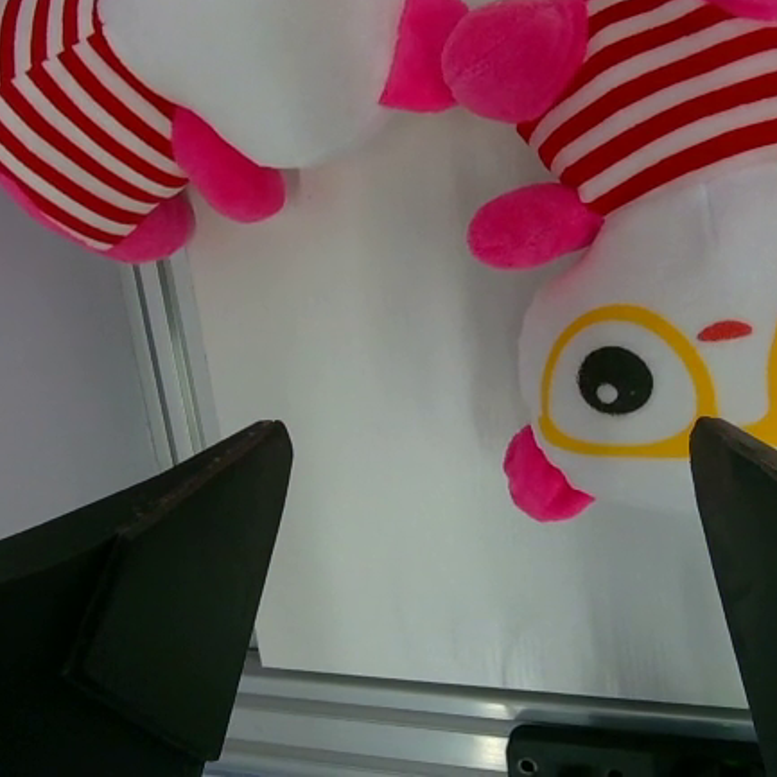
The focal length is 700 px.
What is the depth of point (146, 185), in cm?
25.5
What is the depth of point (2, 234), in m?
0.307
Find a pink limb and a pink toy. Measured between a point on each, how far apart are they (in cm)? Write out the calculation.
Pink limb: pixel (512, 58), depth ~ 18.6 cm
Pink toy: pixel (92, 140), depth ~ 23.7 cm
Difference in the image plane ~ 14.1 cm
Depth difference = 23.7 - 18.6 = 5.1 cm
Total distance = sqrt(difference in the image plane**2 + depth difference**2) = sqrt(14.1**2 + 5.1**2) = 15.0 cm
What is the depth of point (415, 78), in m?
0.213
